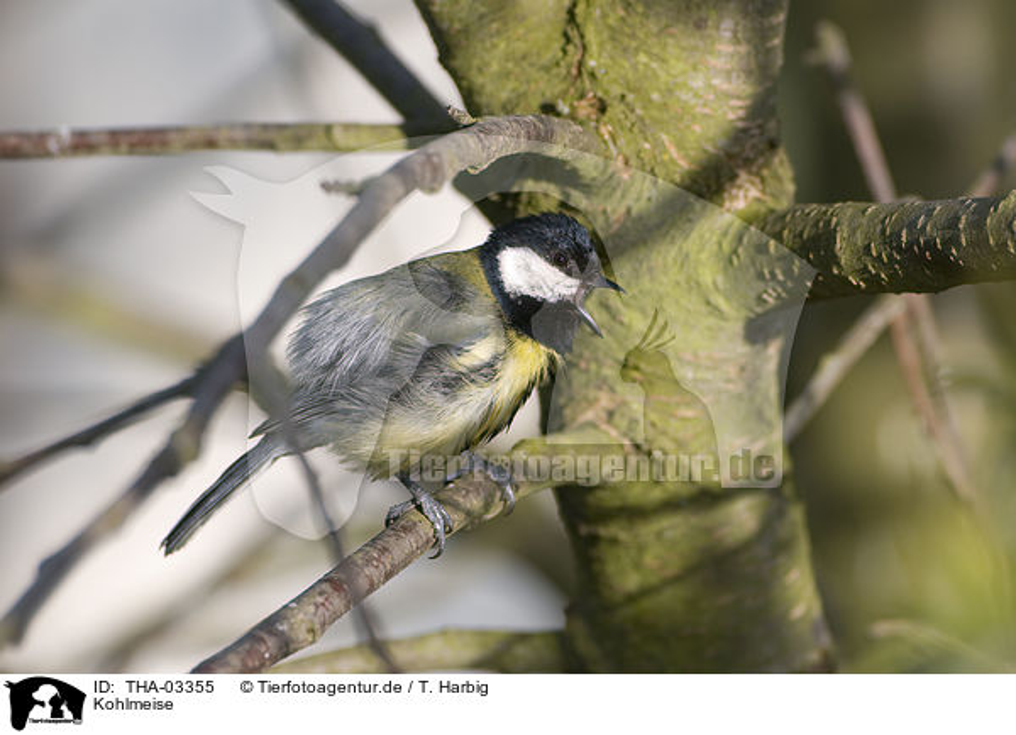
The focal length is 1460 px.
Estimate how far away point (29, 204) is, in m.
0.397
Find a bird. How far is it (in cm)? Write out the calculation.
Pixel: (425, 363)
Edges: (161, 546), (595, 251)
Span in the image = √((595 - 161)² + (546 - 251)²) = 525 px
Physical span ≈ 12.5 cm
Distance = focal length × physical span / span in the image = 1460 × 12.5 / 525 = 34.8 cm
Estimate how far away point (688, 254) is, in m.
0.341
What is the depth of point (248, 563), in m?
0.387
